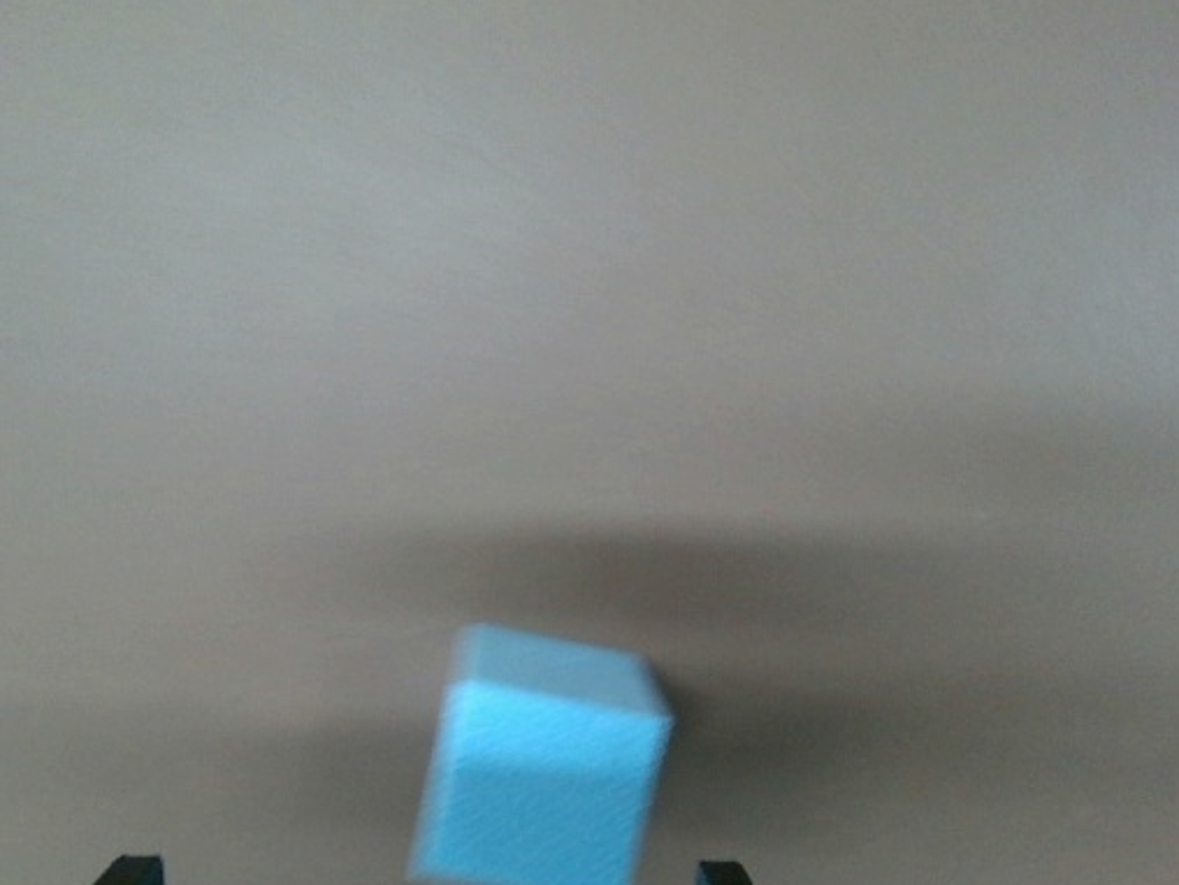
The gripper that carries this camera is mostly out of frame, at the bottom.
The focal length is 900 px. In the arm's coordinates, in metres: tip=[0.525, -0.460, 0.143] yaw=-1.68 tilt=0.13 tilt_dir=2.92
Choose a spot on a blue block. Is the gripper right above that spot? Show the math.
Blue block: at (553, 737)
Where the gripper would land: (453, 723)
Error right in the picture ≈ 0.026 m
Error up in the picture ≈ -0.003 m
Picture right, in the arm's axes = (cos(yaw), sin(yaw)) = (cos(-1.68), sin(-1.68)) = (-0.109, -0.994)
Picture up, in the arm's axes = (-sin(yaw), cos(yaw)) = (0.994, -0.109)
Move = error right * picture right + error up * picture up = 0.026 * (-0.109, -0.994) + (-0.003) * (0.994, -0.109) = (-0.006, -0.026) m
Goal = tip + move = (0.525, -0.460) + (-0.006, -0.026) = (0.519, -0.486) m
Length of the move = sqrt((-0.006)^2 + (-0.026)^2) = 0.027 m
Lined up (within 0.02 m)? 0.027 >= 0.02, so no
